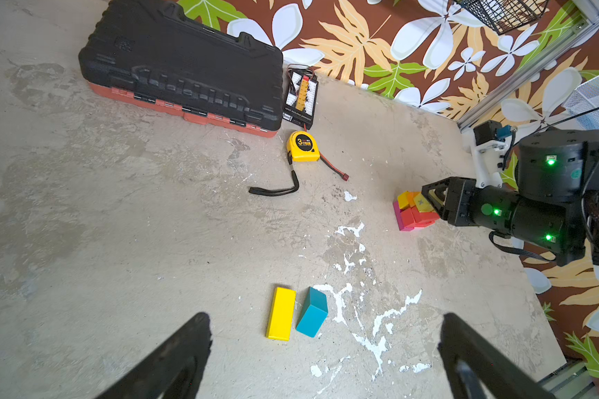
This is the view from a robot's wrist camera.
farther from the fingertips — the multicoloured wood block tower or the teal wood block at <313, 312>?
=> the multicoloured wood block tower
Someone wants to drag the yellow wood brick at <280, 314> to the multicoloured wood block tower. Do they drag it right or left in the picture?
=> right
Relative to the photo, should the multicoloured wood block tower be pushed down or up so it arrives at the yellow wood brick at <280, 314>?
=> down
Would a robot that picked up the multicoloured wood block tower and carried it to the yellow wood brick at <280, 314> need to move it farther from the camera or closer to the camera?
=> closer
